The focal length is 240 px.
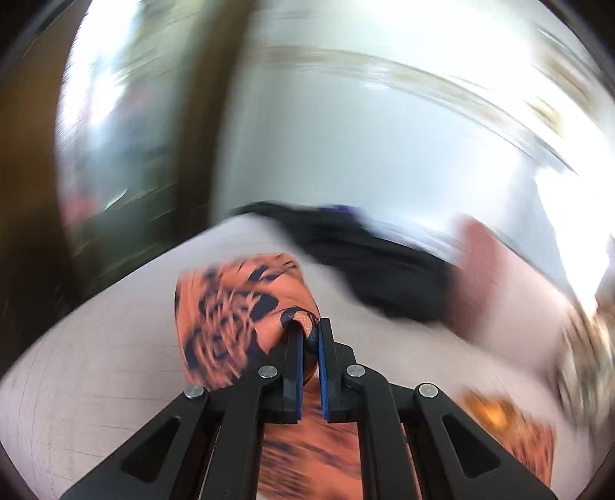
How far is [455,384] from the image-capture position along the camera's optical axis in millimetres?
295

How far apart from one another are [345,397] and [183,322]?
130 millimetres

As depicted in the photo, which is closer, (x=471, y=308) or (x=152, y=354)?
(x=152, y=354)

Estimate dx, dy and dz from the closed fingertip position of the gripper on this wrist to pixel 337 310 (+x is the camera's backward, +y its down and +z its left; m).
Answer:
(-0.239, 0.039, -0.050)

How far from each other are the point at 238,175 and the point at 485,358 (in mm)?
1032

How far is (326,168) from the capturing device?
74.8 centimetres

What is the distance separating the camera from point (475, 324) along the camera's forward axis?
425 mm

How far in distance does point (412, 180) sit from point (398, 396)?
2.323 feet

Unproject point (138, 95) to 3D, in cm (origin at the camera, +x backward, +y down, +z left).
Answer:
(-37.7, -44.0, 43.6)

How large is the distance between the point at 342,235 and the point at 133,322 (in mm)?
389

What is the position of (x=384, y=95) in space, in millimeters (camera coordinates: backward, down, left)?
(-566, -519, -239)

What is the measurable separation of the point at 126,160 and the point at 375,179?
74.5 centimetres

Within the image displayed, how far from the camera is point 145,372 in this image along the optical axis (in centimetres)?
19.1

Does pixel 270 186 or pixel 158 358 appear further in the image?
pixel 270 186

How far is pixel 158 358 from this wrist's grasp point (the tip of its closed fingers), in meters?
0.197

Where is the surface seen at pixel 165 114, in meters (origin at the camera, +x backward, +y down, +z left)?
(-0.489, -0.431, 0.407)

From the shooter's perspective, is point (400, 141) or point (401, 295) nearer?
point (401, 295)

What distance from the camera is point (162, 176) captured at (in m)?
0.605

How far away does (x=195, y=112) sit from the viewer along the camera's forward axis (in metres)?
0.579

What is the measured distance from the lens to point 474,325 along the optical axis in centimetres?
42.6

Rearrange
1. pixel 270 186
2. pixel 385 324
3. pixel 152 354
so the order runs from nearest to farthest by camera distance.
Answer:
pixel 152 354 < pixel 385 324 < pixel 270 186

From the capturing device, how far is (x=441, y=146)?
557mm

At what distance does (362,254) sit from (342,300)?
0.316 ft

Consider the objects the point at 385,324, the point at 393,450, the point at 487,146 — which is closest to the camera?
the point at 393,450

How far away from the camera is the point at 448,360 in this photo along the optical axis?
13.46 inches

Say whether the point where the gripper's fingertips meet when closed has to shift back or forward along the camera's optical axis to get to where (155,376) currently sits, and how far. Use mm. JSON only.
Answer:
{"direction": "forward", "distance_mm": 62}

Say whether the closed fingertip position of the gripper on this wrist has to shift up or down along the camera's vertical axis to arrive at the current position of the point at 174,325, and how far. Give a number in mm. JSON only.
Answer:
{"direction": "down", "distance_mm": 41}
